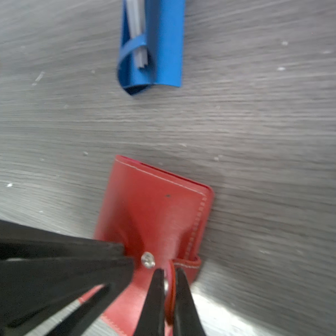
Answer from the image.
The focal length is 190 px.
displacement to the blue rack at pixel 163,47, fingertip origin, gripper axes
0.4 cm to the left; 10.0 cm up; 9.2 cm forward
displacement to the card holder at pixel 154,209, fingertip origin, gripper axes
0.9 cm to the left; 1.5 cm up; 3.1 cm forward
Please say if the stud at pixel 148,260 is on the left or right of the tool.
left
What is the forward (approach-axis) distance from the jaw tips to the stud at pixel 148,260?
around 1.6 cm
